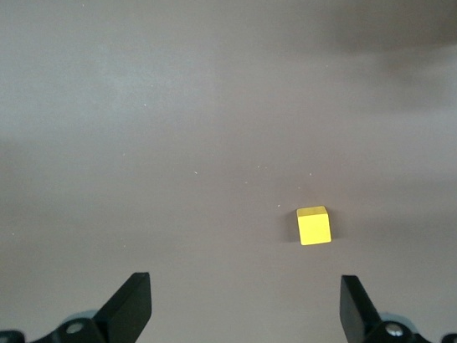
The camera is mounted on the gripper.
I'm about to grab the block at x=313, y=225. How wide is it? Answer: ~5.3 cm
